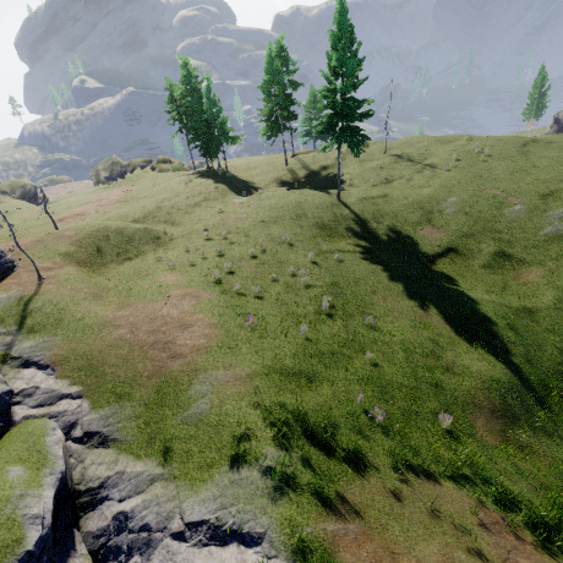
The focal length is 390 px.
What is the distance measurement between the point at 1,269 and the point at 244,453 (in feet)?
80.6

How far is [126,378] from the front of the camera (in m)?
17.6

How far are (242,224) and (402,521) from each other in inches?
1035

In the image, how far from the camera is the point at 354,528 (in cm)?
1139

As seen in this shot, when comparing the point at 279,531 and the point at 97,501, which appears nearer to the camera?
the point at 279,531

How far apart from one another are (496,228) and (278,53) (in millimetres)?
33950

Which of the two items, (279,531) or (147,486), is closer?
(279,531)

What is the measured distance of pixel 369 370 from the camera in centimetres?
1962

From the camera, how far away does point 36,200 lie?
72.1 metres

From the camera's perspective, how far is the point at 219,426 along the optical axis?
46.1 ft

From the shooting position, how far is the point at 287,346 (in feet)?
63.6

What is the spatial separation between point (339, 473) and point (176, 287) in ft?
50.3

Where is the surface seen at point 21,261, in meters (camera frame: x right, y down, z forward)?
(-20.46, -1.58, 28.94)

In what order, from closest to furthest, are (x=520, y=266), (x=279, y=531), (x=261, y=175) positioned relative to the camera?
(x=279, y=531)
(x=520, y=266)
(x=261, y=175)

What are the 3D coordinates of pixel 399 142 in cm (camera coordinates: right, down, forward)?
(1480, -1757, 5461)

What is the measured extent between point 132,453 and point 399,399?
12.1 meters

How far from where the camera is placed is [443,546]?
11750 mm

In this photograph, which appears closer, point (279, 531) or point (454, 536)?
point (279, 531)

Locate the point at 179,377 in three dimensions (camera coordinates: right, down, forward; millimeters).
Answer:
(-4596, 4308, 16727)

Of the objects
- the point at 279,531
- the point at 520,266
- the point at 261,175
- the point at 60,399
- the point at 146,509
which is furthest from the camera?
the point at 261,175

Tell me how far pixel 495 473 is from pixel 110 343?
18.4m

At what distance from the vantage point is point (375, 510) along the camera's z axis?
40.4 feet

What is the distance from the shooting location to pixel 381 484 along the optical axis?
44.2 feet
